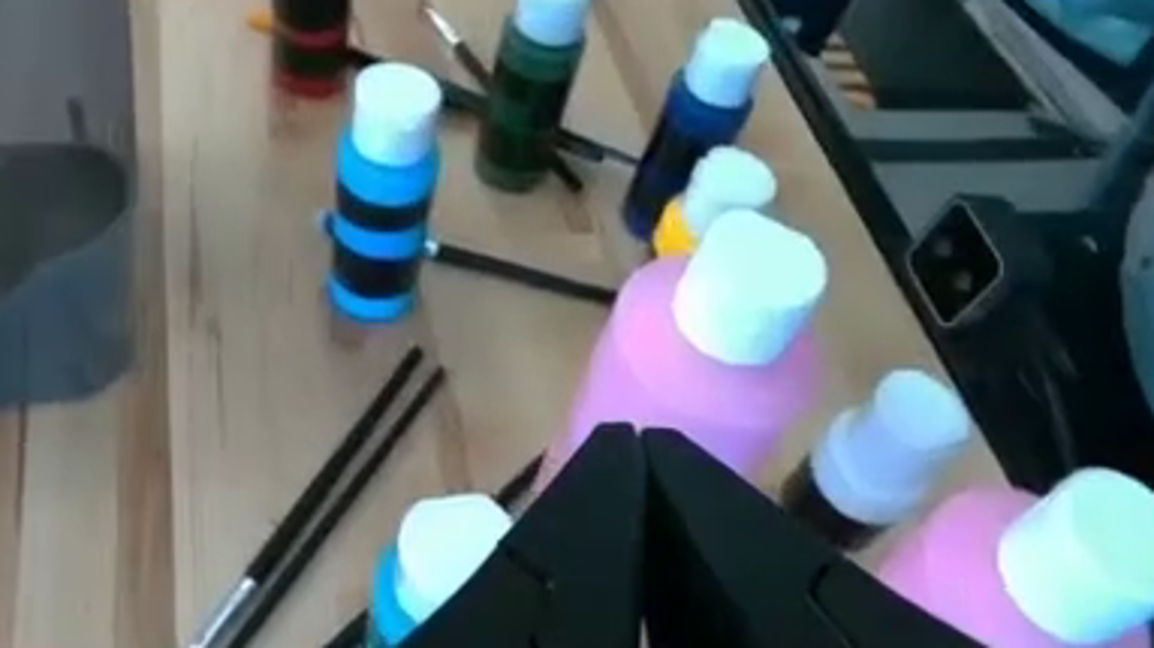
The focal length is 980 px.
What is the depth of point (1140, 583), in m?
0.174
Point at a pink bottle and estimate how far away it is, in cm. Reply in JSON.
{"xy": [1047, 571], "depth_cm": 18.1}
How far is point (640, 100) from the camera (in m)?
0.493
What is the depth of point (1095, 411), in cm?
41.1
